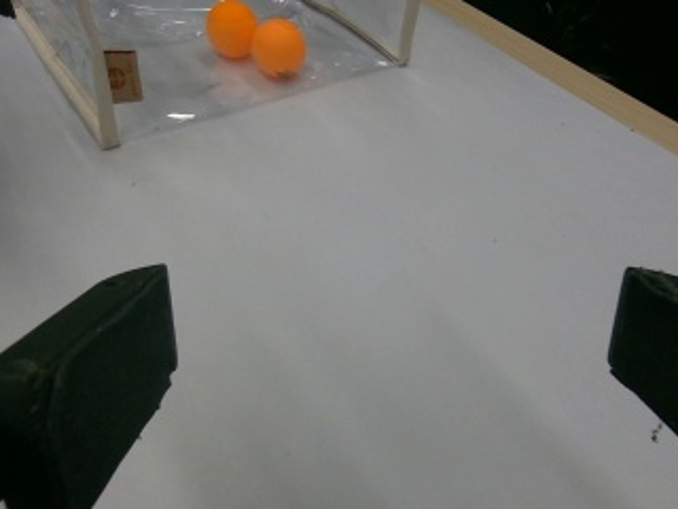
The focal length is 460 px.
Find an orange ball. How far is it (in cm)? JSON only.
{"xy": [280, 43], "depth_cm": 32.8}
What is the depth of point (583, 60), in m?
1.78
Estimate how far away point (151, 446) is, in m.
0.18
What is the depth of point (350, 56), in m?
0.39
